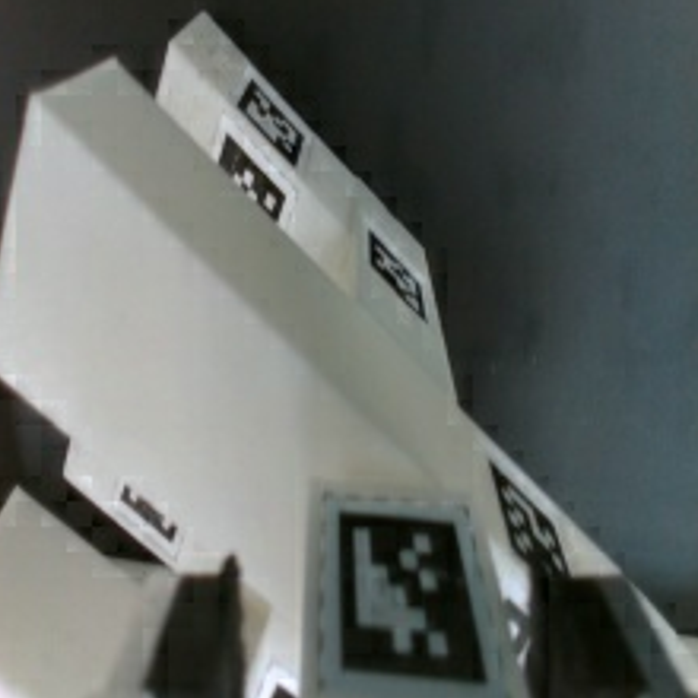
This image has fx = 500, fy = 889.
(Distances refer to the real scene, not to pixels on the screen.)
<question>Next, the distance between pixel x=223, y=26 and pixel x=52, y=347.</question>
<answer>around 10.2 centimeters</answer>
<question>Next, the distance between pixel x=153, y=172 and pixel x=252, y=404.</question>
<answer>around 2.8 centimeters</answer>
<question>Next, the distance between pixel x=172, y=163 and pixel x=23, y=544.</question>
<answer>around 8.1 centimeters</answer>
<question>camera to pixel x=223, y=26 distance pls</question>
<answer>around 16.8 centimeters</answer>
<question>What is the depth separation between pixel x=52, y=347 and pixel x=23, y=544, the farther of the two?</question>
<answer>around 4.5 centimeters</answer>
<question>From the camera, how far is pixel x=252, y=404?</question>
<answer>around 9.0 centimeters</answer>
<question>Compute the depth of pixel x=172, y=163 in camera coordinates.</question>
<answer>around 9.3 centimeters</answer>
